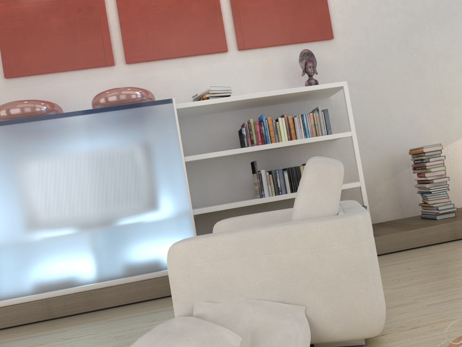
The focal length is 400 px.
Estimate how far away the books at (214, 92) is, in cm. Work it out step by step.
Endpoints: (191, 96), (231, 90)
Actual size ≈ 37.5 cm
Apparent size = sqrt((231 - 191)^2 + (96 - 90)^2) = 40 px
Depth = focal length * actual size / apparent size = 400 * 37.5 / 40 = 375.0 cm
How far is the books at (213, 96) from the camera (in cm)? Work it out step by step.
Endpoints: (200, 98), (230, 93)
Actual size ≈ 28.5 cm
Apparent size = sqrt((230 - 200)^2 + (98 - 93)^2) = 30 px
Depth = focal length * actual size / apparent size = 400 * 28.5 / 30 = 380.0 cm
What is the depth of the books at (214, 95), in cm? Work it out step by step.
Endpoints: (194, 97), (231, 92)
Actual size ≈ 34.9 cm
Apparent size = sqrt((231 - 194)^2 + (97 - 92)^2) = 37 px
Depth = focal length * actual size / apparent size = 400 * 34.9 / 37 = 377.3 cm
